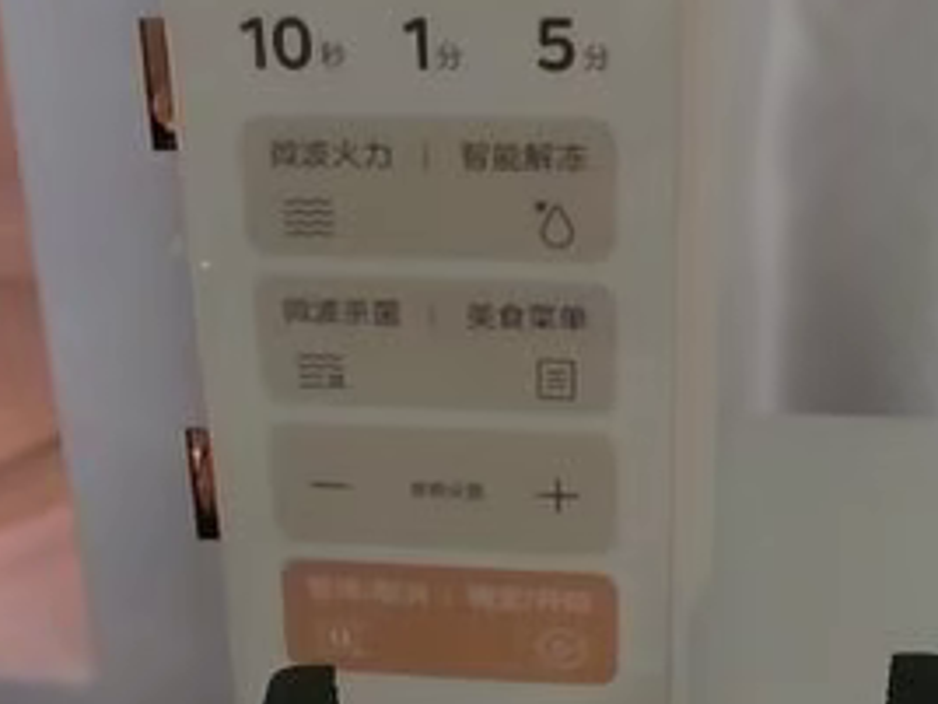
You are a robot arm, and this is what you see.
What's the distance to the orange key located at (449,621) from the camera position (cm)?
24.1 centimeters.
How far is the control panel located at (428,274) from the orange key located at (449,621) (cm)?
Somewhere around 6.5 centimeters.
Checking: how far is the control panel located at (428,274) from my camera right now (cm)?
Somewhere near 21.9 centimeters.
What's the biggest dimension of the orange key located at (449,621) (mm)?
Around 59 millimeters long.
